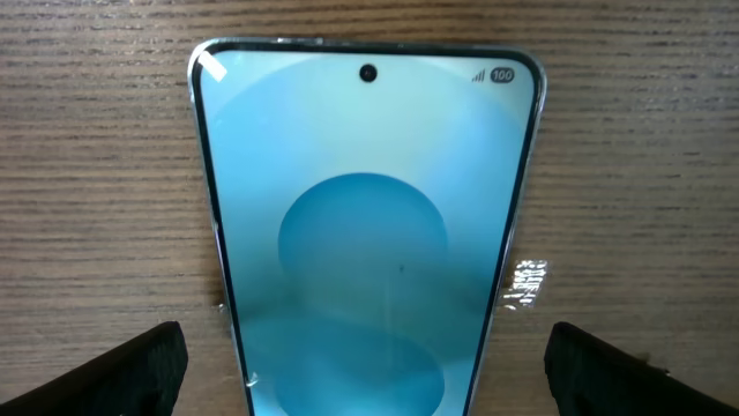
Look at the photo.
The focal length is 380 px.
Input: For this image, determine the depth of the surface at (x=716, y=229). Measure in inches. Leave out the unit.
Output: 4.0
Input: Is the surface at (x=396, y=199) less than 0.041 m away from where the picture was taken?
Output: No
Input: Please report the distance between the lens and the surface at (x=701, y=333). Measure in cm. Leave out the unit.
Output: 11.9
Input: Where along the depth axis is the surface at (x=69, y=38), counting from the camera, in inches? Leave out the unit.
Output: 3.0
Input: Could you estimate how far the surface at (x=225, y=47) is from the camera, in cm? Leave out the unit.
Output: 7.1
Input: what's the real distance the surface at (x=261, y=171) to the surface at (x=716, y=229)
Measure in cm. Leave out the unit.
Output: 12.1
